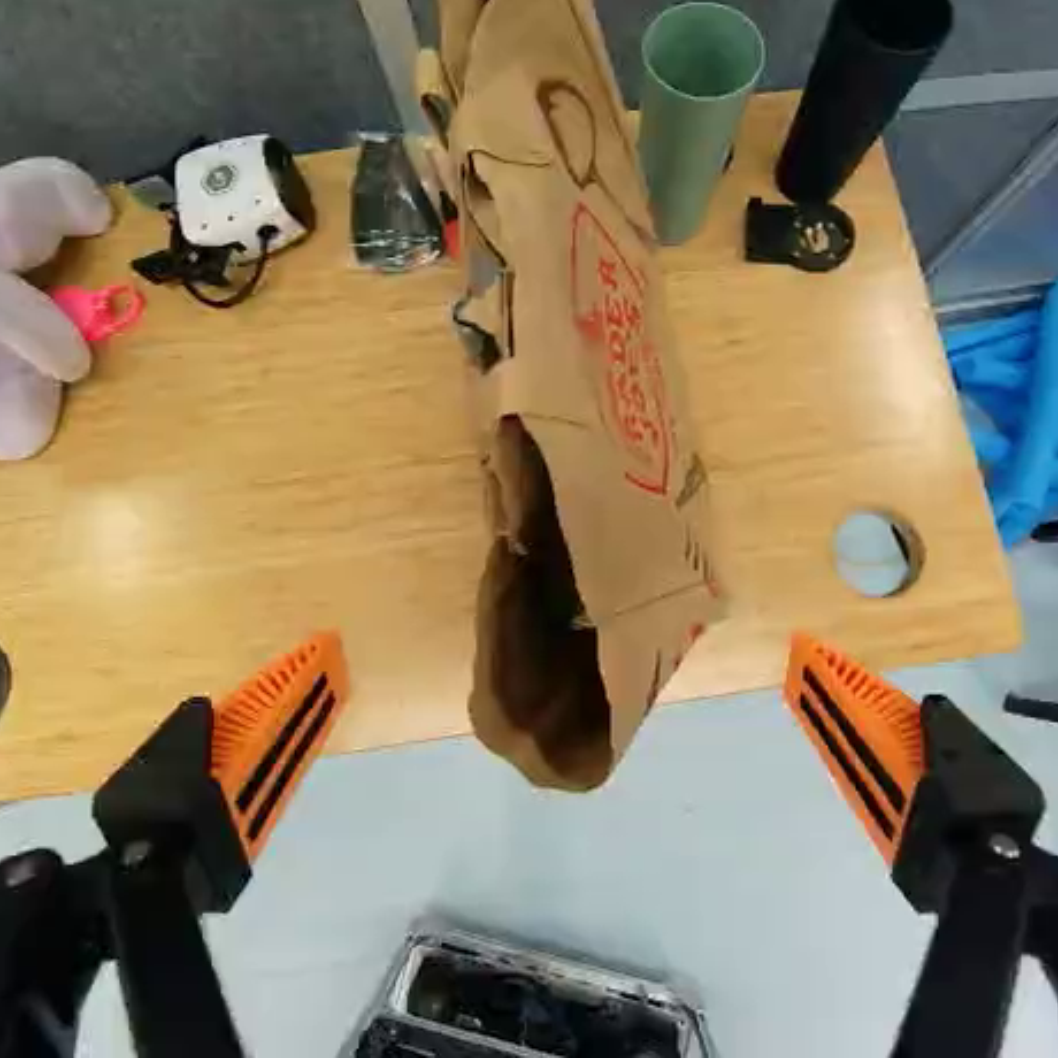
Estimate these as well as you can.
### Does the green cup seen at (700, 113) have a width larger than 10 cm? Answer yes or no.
no

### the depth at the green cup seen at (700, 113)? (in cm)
Somewhere near 39.6 cm.

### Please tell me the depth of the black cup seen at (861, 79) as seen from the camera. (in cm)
It's about 41.8 cm away.

